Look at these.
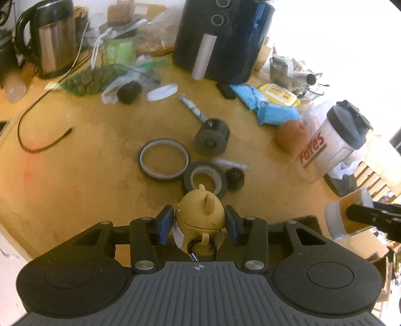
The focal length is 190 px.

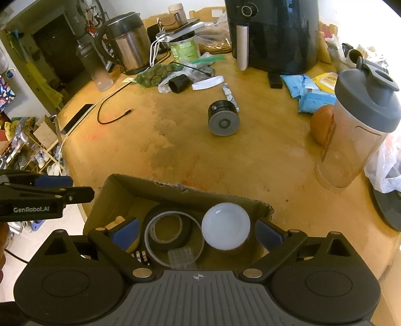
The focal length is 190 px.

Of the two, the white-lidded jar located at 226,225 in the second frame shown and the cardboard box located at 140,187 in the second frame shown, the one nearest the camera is the white-lidded jar.
